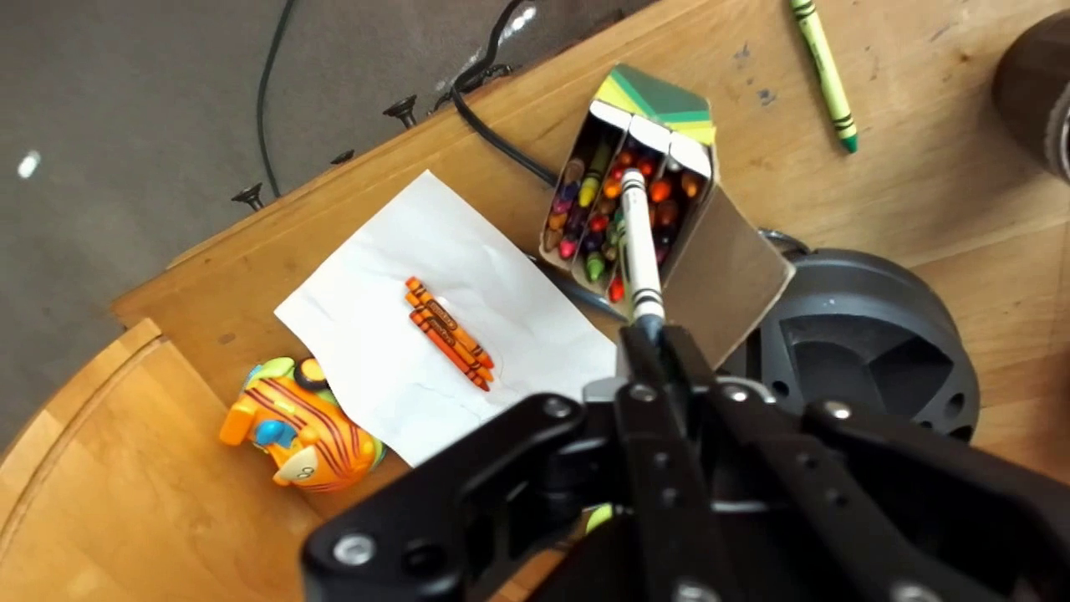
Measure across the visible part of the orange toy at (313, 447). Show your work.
True span: about 11.2 cm
Edges: (242, 393), (356, 481)
Span in pixels = sqrt((356 - 242)^2 + (481 - 393)^2) = 144 px
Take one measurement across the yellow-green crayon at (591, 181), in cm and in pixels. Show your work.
True span: about 3.1 cm
Edges: (582, 206), (608, 140)
Span in pixels = sqrt((608 - 582)^2 + (206 - 140)^2) = 71 px
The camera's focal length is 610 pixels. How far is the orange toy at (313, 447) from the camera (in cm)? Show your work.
Depth = focal length * true span / span in pixels = 610 * 11.2 / 144 = 47.4 cm
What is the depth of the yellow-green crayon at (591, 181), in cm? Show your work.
Depth = focal length * true span / span in pixels = 610 * 3.1 / 71 = 26.6 cm
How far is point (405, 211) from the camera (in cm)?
38.5
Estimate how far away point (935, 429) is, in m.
0.317
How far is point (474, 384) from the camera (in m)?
0.473
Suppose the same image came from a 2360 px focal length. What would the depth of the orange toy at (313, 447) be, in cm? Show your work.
Depth = focal length * true span / span in pixels = 2360 * 11.2 / 144 = 183.6 cm
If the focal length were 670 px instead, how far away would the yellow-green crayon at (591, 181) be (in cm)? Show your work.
Depth = focal length * true span / span in pixels = 670 * 3.1 / 71 = 29.3 cm
